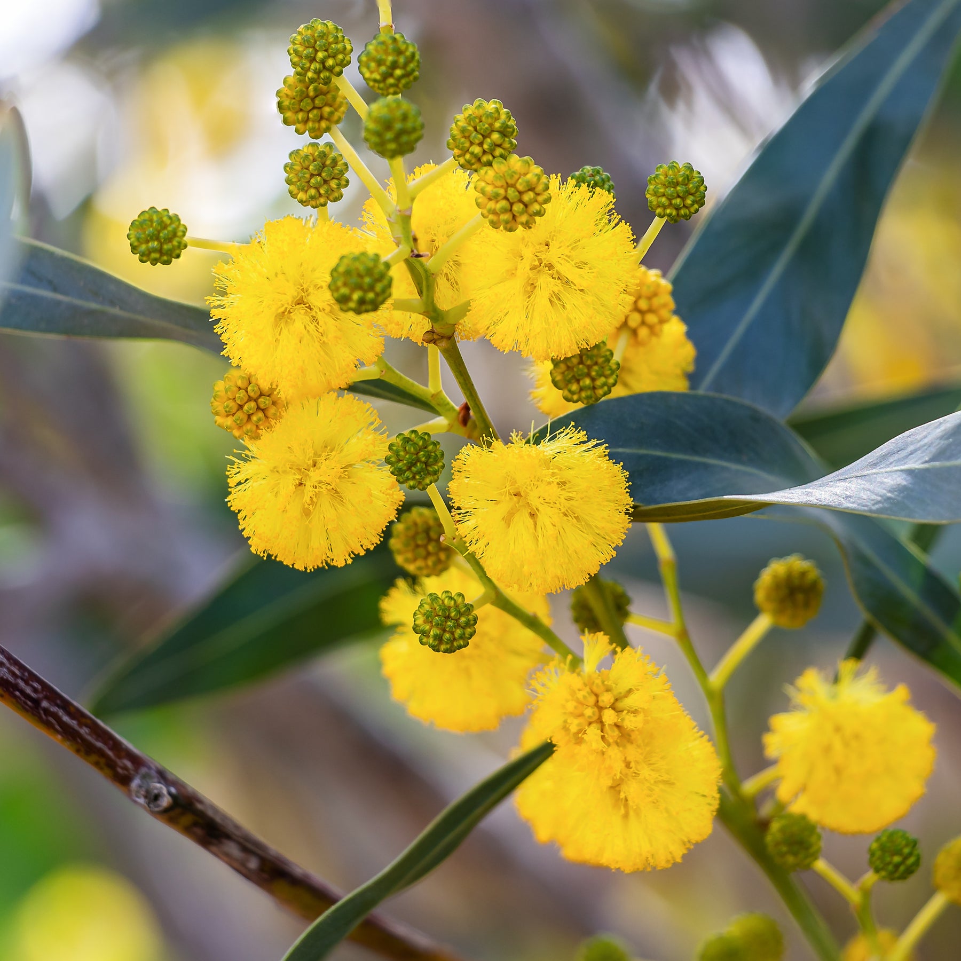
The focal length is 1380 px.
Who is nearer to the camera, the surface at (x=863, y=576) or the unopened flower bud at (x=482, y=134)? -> The unopened flower bud at (x=482, y=134)
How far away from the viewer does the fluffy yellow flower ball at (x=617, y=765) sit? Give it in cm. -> Approx. 10.0 cm
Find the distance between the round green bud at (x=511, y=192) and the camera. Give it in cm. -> Approx. 9.0 cm
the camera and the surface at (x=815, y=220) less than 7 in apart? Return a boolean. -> True
